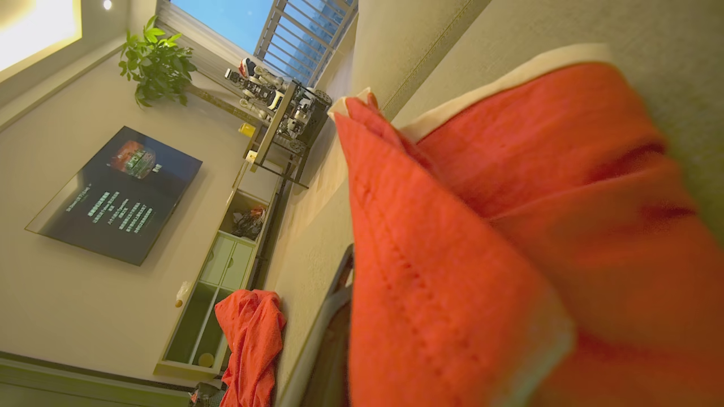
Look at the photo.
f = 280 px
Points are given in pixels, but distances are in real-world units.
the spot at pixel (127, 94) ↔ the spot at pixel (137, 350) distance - 257 cm
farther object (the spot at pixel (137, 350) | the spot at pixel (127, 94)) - the spot at pixel (127, 94)
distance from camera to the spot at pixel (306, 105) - 299 cm
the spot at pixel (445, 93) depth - 24 cm
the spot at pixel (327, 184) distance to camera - 187 cm
